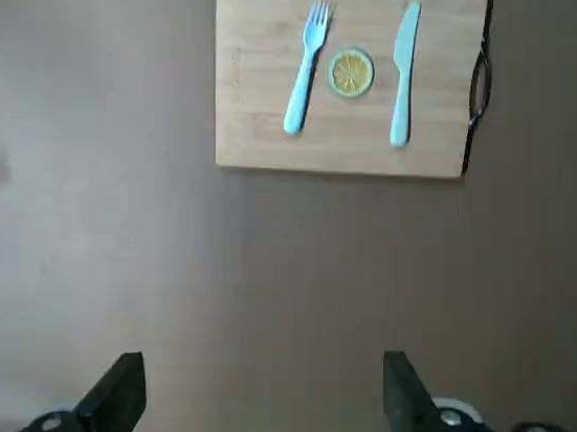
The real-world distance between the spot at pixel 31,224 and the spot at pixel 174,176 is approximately 23.4 cm.
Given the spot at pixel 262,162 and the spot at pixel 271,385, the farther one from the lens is the spot at pixel 271,385.
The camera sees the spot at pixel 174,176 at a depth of 57.2 cm.
